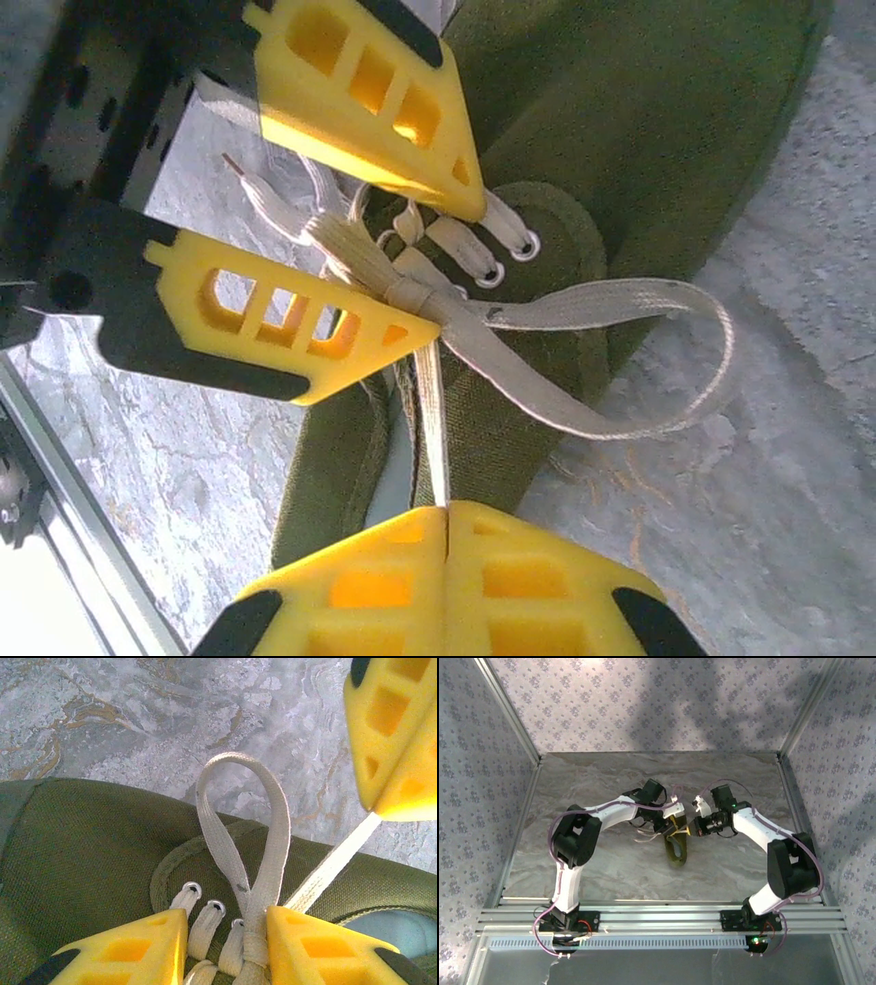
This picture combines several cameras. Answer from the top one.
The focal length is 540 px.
**What's the distance to the knot at (411, 294) from the camera position? Round it. Don't use digits.**
thirteen centimetres

